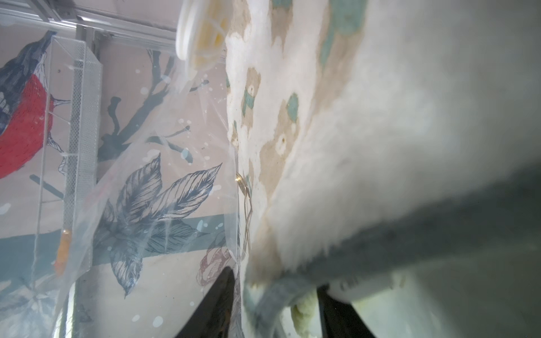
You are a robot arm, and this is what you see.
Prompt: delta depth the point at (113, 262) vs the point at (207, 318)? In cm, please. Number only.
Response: 40

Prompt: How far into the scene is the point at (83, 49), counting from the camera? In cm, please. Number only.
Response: 39

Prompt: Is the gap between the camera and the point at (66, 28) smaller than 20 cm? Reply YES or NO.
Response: NO.

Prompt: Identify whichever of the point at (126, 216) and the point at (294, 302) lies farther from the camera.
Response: point at (126, 216)

